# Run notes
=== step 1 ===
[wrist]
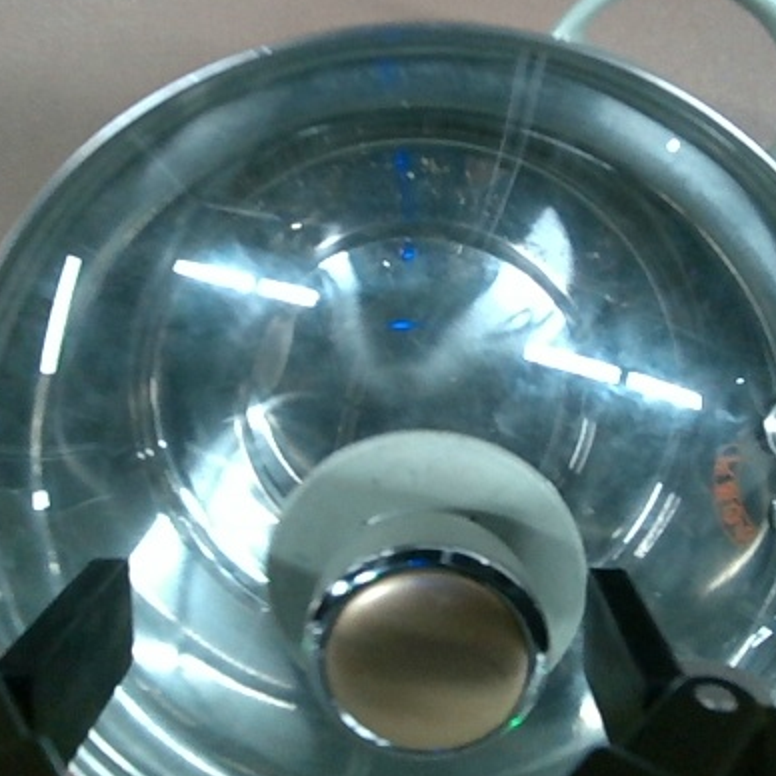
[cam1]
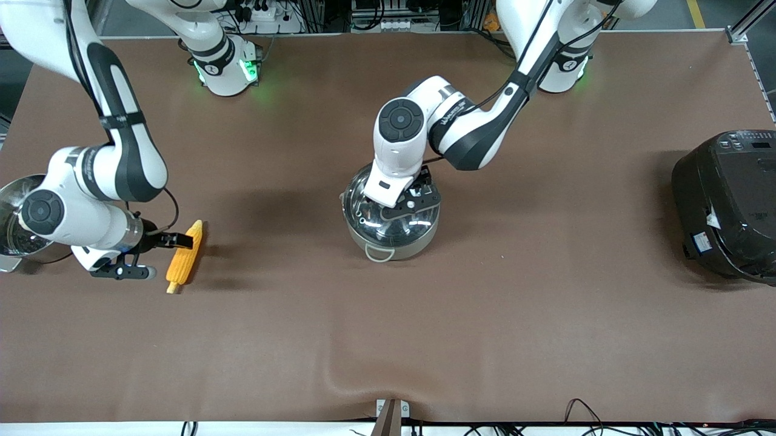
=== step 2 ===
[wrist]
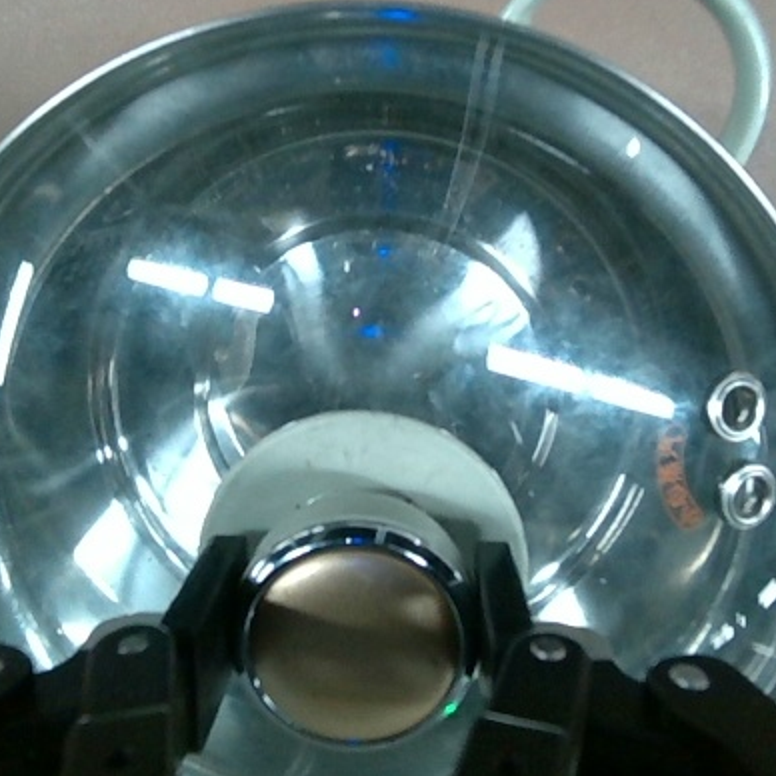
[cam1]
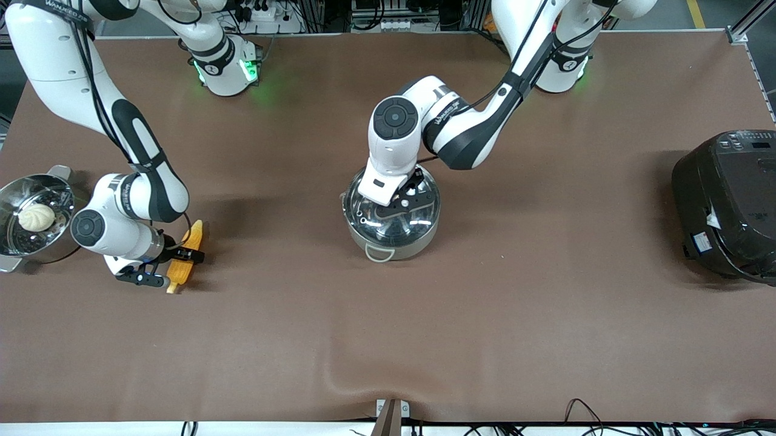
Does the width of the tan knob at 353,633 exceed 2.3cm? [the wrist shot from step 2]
yep
